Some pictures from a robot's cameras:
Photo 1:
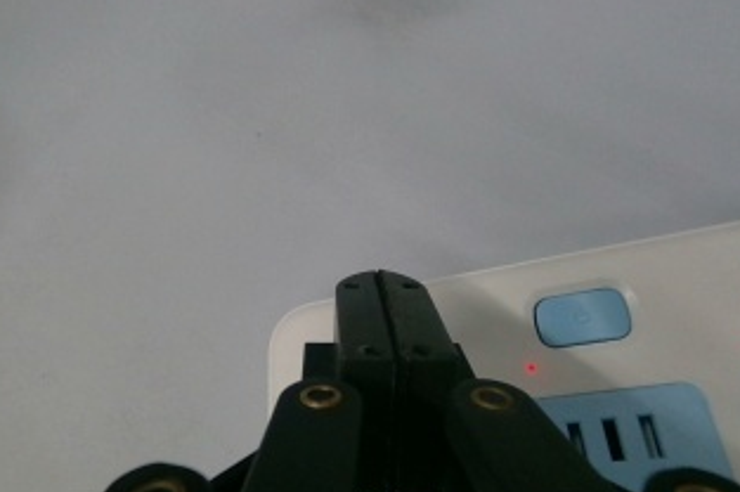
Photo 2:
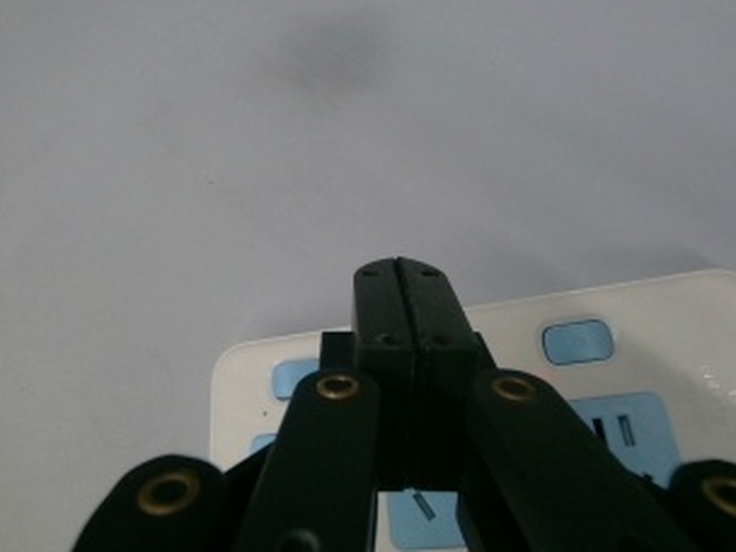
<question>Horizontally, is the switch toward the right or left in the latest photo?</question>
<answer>right</answer>
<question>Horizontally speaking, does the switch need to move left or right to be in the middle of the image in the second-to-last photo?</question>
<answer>left</answer>
